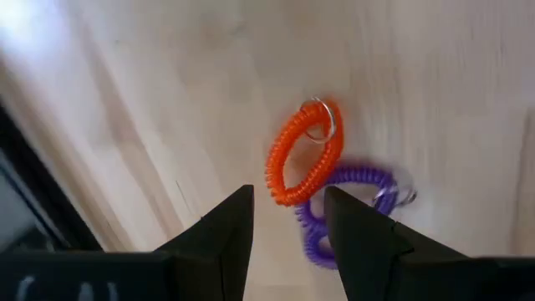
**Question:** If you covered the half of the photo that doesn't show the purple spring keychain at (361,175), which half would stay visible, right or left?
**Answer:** right

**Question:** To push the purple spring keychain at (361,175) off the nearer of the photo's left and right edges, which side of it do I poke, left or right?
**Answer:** left

